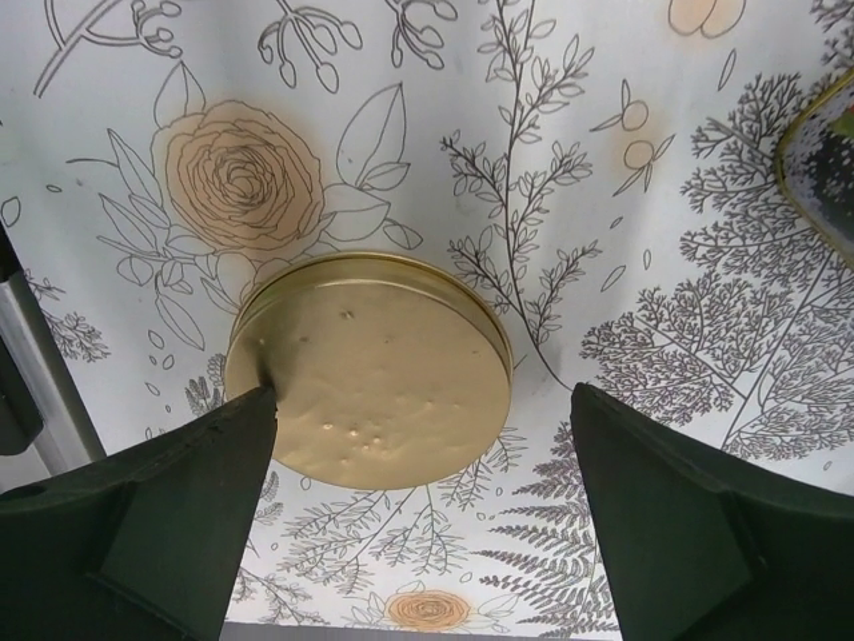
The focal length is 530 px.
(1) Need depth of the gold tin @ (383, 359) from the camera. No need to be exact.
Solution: around 6 inches
